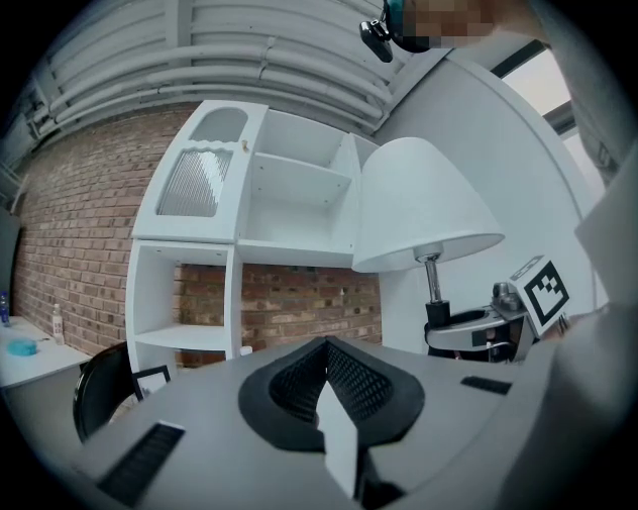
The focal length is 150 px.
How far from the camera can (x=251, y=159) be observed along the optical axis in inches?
17.05

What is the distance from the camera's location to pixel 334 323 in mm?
715

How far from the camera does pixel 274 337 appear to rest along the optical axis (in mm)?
598

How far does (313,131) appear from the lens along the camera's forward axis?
0.634 metres

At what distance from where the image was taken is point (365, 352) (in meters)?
0.077

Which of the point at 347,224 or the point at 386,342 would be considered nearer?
the point at 347,224

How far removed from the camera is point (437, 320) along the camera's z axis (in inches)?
6.47

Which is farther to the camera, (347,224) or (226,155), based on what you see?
(347,224)

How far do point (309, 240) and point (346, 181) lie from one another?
12.15 inches

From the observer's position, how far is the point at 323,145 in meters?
0.714

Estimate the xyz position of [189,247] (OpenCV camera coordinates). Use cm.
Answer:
(-31.6, -1.9, 30.7)

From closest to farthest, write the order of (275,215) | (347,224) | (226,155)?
1. (226,155)
2. (347,224)
3. (275,215)

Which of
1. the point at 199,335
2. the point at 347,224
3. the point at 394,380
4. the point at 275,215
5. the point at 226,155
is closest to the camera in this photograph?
the point at 394,380

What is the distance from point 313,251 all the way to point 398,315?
54.5cm

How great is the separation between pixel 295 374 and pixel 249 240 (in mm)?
359

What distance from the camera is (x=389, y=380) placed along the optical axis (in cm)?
5.0

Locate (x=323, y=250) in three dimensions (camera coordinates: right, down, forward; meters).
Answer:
(0.013, -0.012, 0.443)

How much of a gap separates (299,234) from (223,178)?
0.391 meters

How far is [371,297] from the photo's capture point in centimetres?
83.6

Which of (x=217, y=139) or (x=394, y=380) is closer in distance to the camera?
(x=394, y=380)

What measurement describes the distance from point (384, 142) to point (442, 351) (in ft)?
5.444

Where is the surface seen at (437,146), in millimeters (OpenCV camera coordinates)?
(779, -721, 730)

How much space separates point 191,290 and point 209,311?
0.385 feet
